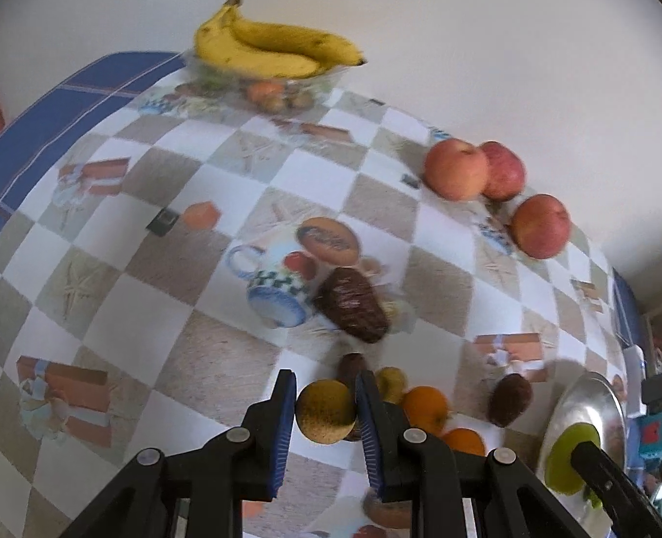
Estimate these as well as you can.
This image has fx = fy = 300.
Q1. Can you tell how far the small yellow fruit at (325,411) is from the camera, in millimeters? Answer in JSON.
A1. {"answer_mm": 103}

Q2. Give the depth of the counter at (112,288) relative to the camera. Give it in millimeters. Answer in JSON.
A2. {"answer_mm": 175}

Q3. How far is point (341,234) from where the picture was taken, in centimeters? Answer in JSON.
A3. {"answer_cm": 24}

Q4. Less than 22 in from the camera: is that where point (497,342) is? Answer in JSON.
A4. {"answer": true}

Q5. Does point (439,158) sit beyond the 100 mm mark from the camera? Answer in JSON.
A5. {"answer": true}

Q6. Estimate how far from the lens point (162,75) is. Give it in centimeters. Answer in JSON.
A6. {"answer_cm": 33}

